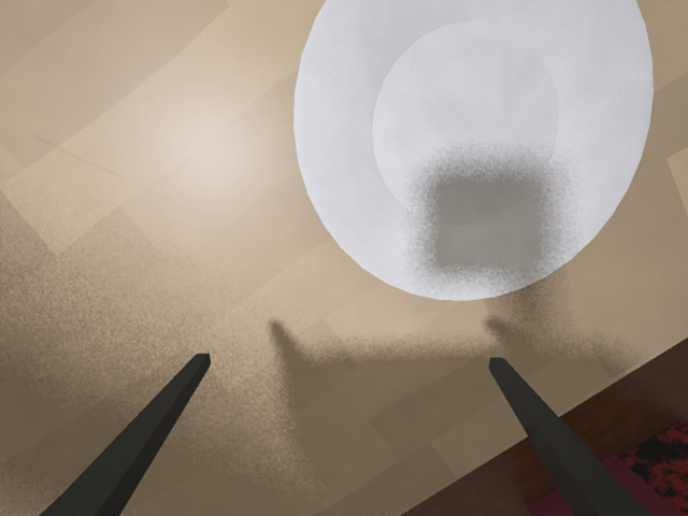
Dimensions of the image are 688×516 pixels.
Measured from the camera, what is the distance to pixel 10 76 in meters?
0.137

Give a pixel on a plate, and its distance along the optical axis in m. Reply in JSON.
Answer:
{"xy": [471, 134], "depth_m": 0.156}

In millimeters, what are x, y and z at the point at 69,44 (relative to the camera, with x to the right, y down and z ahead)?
(-116, -90, 137)

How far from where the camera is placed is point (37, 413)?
6.84 inches

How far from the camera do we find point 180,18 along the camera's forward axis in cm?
13.8

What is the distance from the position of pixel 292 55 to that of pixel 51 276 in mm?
157

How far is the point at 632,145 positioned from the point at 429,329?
0.132 metres

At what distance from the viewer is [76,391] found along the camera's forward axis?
173mm

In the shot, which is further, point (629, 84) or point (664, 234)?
point (664, 234)

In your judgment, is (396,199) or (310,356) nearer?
(396,199)

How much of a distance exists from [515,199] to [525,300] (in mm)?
59

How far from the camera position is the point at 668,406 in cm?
103.0

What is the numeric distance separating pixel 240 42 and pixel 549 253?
0.176 m

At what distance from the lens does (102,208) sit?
153 mm

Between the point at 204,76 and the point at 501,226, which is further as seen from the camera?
the point at 501,226

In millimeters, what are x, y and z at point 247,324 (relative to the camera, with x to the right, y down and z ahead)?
(-51, 35, 172)

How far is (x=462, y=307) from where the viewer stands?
181 millimetres

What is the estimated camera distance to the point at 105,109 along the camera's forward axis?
14.3cm
